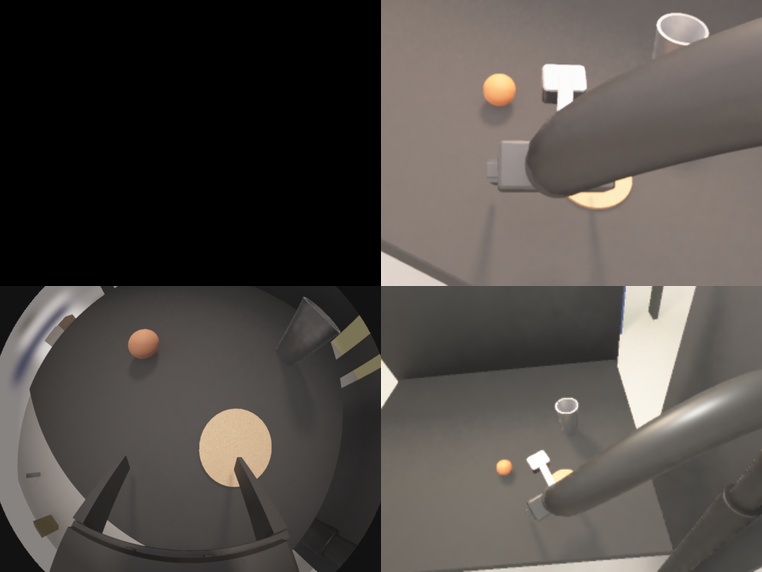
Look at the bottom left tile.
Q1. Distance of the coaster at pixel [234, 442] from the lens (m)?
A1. about 0.134 m

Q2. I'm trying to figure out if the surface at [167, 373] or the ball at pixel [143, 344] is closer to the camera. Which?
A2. the ball at pixel [143, 344]

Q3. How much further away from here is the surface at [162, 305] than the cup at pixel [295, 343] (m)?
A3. about 0.073 m

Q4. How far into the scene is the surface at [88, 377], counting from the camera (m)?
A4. about 0.158 m

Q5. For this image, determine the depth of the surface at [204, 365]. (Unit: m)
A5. about 0.152 m

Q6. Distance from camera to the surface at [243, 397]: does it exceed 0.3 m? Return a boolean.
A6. false

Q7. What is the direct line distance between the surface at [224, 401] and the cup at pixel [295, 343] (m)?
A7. about 0.147 m

